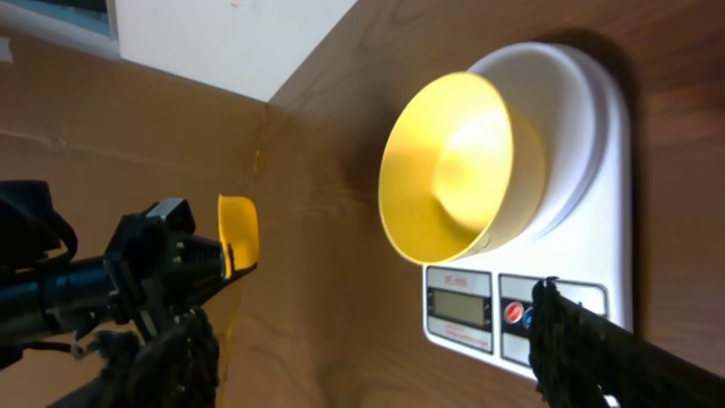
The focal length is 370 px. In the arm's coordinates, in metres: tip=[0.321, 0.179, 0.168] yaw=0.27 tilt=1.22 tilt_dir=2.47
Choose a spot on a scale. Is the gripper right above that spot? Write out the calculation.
Scale: at (595, 125)
Where the gripper would land: (668, 356)
Error right in the image ~ 0.018 m, after correcting for the viewing angle (in raw pixels, the point is left of the landing spot)
Error up in the image ~ 0.109 m
Image right, in the arm's axes = (cos(yaw), sin(yaw)) = (cos(0.27), sin(0.27)) = (0.964, 0.267)
Image up, in the arm's axes = (-sin(yaw), cos(yaw)) = (-0.267, 0.964)
Move = error right * image right + error up * image up = 0.018 * (0.964, 0.267) + 0.109 * (-0.267, 0.964) = (-0.012, 0.110) m
New position = tip + move = (0.321, 0.179) + (-0.012, 0.110) = (0.309, 0.289) m
Distance to move = sqrt((-0.012)**2 + 0.110**2) = 0.111 m
Lined up (within 0.02 m)? 0.111 >= 0.02, so no
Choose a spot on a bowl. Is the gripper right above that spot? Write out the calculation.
Bowl: at (454, 170)
Where the gripper would land: (668, 356)
Error right in the image ~ -0.080 m
Error up in the image ~ 0.129 m
Image right, in the arm's axes = (cos(yaw), sin(yaw)) = (cos(0.27), sin(0.27)) = (0.964, 0.267)
Image up, in the arm's axes = (-sin(yaw), cos(yaw)) = (-0.267, 0.964)
Move = error right * image right + error up * image up = -0.080 * (0.964, 0.267) + 0.129 * (-0.267, 0.964) = (-0.112, 0.103) m
New position = tip + move = (0.321, 0.179) + (-0.112, 0.103) = (0.209, 0.282) m
Distance to move = sqrt((-0.112)**2 + 0.103**2) = 0.152 m
Lined up (within 0.02 m)? 0.152 >= 0.02, so no
